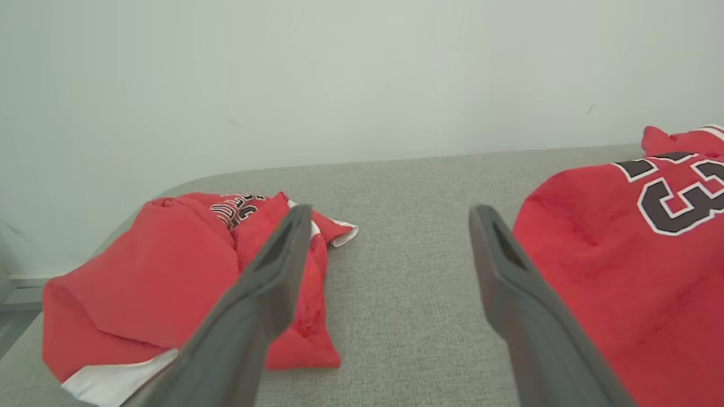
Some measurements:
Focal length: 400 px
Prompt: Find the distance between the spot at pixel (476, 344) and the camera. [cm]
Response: 24.0

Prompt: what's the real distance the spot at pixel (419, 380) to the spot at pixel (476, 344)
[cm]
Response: 4.1

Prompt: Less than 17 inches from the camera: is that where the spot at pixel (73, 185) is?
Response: No

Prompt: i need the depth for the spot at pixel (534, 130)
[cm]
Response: 62.5

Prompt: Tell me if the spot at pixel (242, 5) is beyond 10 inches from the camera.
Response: Yes

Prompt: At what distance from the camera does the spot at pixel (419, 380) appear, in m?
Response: 0.227

